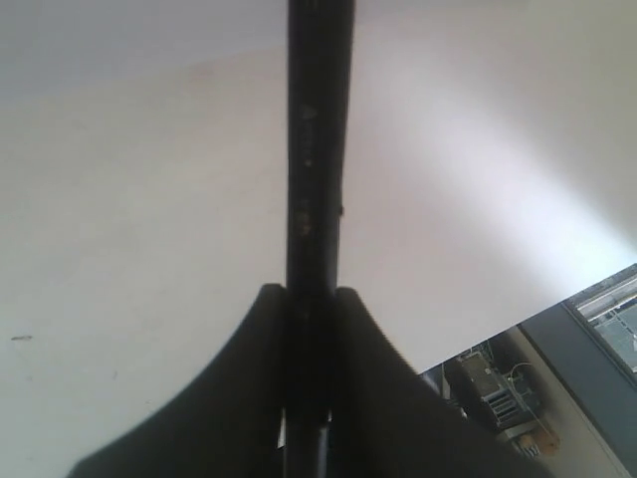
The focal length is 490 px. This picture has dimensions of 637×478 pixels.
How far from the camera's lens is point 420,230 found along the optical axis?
0.878 feet

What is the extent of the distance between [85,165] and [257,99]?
0.061m

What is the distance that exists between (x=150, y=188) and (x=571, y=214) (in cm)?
27.5

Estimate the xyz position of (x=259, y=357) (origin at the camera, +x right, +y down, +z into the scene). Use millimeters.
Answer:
(-10, 24, 85)

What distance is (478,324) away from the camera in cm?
38.2

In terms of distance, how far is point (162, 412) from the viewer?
70 millimetres

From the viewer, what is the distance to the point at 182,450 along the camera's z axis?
0.060m

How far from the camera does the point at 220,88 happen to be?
16.4 cm

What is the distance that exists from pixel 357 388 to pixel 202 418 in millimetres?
24

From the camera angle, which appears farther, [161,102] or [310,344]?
[161,102]

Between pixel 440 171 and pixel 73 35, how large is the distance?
0.550ft

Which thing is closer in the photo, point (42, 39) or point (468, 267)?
point (42, 39)

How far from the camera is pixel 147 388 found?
257 mm

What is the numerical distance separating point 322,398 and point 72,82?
0.113 meters

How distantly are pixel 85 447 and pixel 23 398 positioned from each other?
0.063 metres

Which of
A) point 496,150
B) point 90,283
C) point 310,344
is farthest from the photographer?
point 496,150

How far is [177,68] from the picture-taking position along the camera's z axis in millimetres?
153

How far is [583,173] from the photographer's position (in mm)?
299

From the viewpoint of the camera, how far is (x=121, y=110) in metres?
0.155

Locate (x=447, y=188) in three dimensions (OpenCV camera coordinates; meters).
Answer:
(0.067, -0.014, 0.253)

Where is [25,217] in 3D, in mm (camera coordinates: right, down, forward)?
(-97, 0, 165)

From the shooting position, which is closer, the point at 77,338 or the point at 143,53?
the point at 143,53

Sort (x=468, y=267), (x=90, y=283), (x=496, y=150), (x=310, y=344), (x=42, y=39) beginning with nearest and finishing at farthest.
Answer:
(x=310, y=344), (x=42, y=39), (x=90, y=283), (x=496, y=150), (x=468, y=267)
